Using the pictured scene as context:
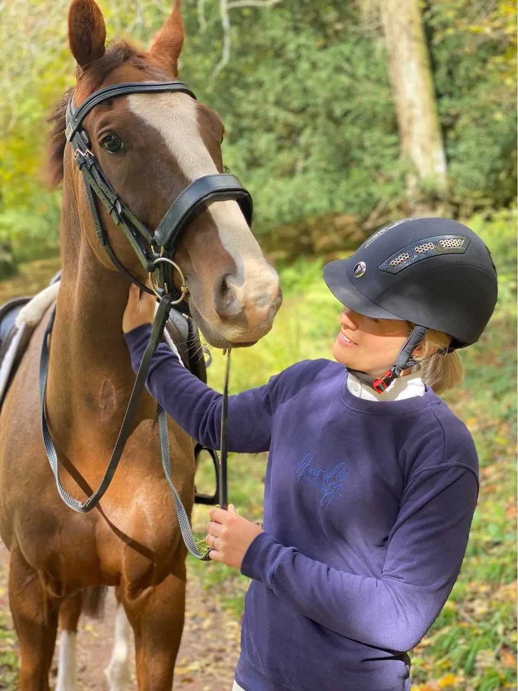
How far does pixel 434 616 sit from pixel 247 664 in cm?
57

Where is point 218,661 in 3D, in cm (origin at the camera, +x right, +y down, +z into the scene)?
(-24, 185, 417)

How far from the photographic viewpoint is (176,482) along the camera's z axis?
2.37 m

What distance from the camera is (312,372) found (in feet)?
6.15

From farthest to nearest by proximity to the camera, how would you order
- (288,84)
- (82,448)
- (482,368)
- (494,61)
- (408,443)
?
(288,84)
(494,61)
(482,368)
(82,448)
(408,443)

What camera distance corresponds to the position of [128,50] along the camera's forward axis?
2.01 m

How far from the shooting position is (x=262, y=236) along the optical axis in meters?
14.4

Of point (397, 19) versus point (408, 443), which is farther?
point (397, 19)

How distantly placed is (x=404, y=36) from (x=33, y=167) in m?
7.60

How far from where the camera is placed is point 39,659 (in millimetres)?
2428

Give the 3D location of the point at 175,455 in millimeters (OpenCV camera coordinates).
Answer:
(-277, 367, 2371)

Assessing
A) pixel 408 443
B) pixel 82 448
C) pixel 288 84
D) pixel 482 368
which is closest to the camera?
pixel 408 443

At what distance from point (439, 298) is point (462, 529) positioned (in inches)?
19.4

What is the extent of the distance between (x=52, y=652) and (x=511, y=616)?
2.53 metres

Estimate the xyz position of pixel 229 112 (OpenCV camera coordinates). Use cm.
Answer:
(-55, -433, 1324)

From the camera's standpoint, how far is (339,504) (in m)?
1.58

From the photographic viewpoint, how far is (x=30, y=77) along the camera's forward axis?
10.5m

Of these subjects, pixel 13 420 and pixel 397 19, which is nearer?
pixel 13 420

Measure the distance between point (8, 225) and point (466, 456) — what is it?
44.7ft

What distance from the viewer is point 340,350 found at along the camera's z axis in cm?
164

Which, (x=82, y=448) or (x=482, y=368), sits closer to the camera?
(x=82, y=448)

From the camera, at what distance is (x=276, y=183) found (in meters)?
12.7

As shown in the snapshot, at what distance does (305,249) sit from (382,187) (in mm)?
3355
